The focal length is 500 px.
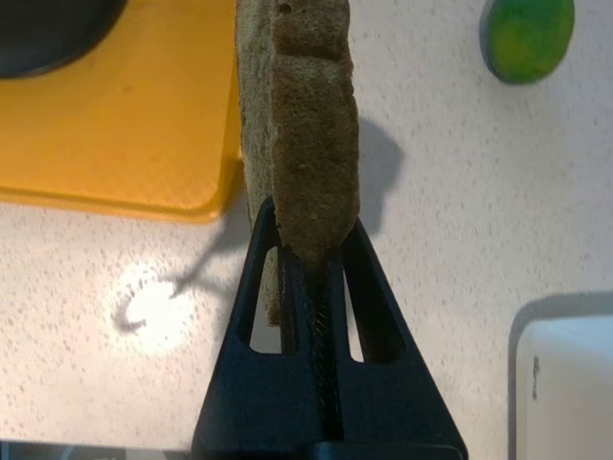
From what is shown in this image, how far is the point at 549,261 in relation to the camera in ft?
1.495

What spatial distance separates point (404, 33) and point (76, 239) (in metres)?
0.320

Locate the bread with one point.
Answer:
(301, 100)

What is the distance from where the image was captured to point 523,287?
45.1cm

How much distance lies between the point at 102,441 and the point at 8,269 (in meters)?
0.156

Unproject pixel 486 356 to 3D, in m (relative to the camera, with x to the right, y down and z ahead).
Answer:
(0.155, 0.110, 0.444)

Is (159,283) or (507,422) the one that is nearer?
(159,283)

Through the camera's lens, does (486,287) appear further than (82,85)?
Yes

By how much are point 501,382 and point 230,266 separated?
25.9cm

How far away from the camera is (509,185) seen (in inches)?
17.61

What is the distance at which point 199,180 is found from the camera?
15.35 inches

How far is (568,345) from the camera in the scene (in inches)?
14.83

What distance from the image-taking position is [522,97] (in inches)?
17.68

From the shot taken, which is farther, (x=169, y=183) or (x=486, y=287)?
(x=486, y=287)

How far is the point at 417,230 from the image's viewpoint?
43.0 centimetres

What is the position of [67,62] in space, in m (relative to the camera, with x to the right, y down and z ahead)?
(-0.183, -0.128, 0.360)

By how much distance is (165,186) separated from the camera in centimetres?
38.5

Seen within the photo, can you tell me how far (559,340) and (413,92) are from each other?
226 mm
